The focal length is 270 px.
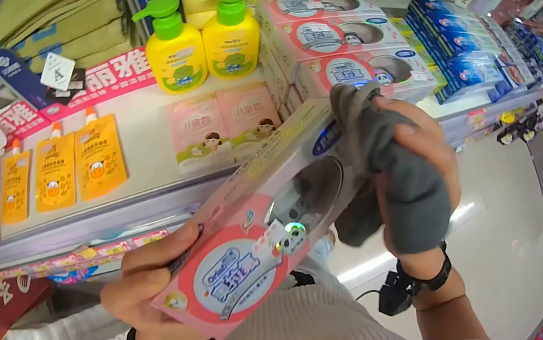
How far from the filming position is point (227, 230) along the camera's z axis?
127mm

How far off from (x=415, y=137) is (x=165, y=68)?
27.3 cm

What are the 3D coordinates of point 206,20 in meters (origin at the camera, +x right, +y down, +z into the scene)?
(-0.076, -0.178, 0.279)

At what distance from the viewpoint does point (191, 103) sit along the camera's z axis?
1.066 feet

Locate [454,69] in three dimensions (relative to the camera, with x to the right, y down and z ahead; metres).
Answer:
(0.353, -0.193, 0.404)

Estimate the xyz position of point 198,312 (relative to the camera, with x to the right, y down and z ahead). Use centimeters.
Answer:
(-3.9, 7.6, 12.6)

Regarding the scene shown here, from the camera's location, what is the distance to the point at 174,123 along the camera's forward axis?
31.5 centimetres

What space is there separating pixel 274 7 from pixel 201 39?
0.092m

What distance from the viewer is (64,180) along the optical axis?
282mm

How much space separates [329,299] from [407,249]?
24.4cm

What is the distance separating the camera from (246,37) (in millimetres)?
285

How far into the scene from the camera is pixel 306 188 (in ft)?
0.573

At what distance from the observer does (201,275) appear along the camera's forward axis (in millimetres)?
123

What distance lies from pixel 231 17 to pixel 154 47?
9.1cm

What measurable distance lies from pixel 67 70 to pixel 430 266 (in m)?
0.447

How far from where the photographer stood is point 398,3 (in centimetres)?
54.3

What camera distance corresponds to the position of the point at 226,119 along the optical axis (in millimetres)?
320

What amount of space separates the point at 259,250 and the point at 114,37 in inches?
10.74
